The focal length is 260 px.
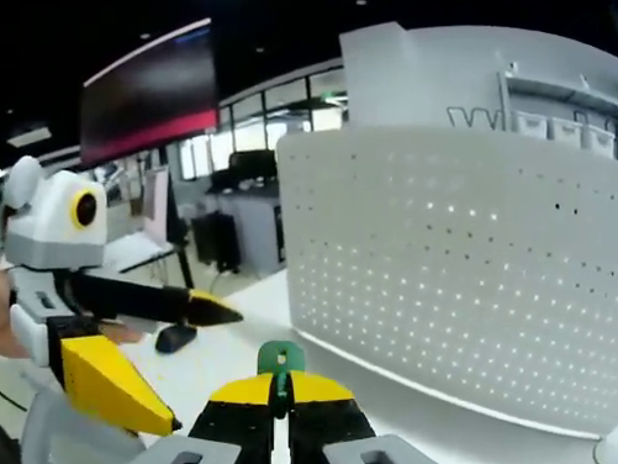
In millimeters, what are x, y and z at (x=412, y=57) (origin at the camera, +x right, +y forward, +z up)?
(1114, 2107, 1808)

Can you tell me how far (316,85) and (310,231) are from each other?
384.4cm

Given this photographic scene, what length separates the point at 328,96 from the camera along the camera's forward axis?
3.48 metres

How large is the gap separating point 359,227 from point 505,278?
0.667 ft

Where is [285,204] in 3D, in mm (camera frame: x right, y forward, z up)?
(-38, 432, 46)

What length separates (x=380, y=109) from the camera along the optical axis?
8.010 feet

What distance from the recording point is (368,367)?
397 millimetres

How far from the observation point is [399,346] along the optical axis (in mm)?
349

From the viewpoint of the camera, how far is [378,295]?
0.36 meters

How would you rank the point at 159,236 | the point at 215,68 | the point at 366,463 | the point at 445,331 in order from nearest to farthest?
the point at 366,463
the point at 445,331
the point at 215,68
the point at 159,236

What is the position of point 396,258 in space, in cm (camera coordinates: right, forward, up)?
(11.4, 32.4, -3.3)

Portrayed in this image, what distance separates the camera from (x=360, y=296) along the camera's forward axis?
378 mm

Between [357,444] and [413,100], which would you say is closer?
[357,444]

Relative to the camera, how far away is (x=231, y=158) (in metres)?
2.87

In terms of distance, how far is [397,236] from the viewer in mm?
316

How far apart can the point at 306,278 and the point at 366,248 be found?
138 millimetres

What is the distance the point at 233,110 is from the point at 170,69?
15.847ft

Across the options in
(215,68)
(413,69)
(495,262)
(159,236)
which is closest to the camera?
(495,262)

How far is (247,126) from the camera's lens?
15.293ft

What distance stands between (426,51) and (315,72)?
6.111 ft

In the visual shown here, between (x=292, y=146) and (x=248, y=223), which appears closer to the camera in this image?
(x=292, y=146)

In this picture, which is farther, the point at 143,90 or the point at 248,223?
the point at 248,223
